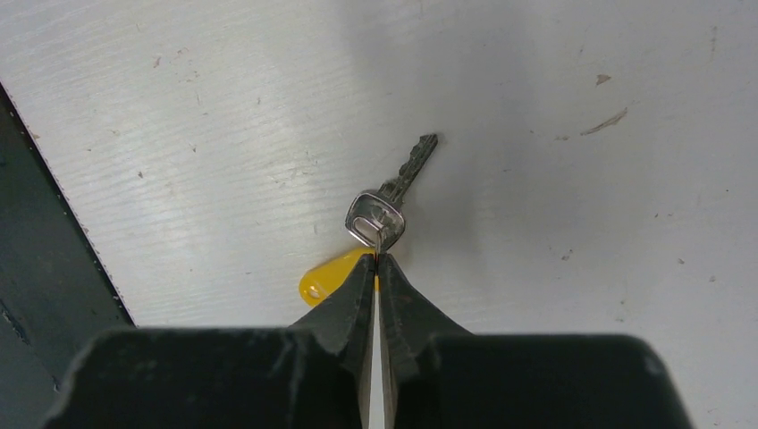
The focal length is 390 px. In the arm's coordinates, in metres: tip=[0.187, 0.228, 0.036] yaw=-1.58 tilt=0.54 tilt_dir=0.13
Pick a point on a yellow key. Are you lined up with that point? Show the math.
Yellow key: pixel (391, 197)
Spot straight below the gripper: (379, 247)
Gap right in the picture: about 0.005 m
Gap up in the picture: about 0.022 m
Picture right, in the arm's axes = (cos(yaw), sin(yaw)) = (cos(-1.58), sin(-1.58)) = (-0.009, -1.000)
Picture up, in the arm's axes = (-sin(yaw), cos(yaw)) = (1.000, -0.009)
Move = gap right * picture right + gap up * picture up = 0.005 * (-0.009, -1.000) + 0.022 * (1.000, -0.009) = (0.022, -0.005) m
Goal = tip + move = (0.187, 0.228) + (0.022, -0.005) = (0.209, 0.223) m
Distance to move = sqrt(0.022^2 + (-0.005)^2) = 0.023 m
Lined up (within 0.02 m)? 0.023 >= 0.02, so no
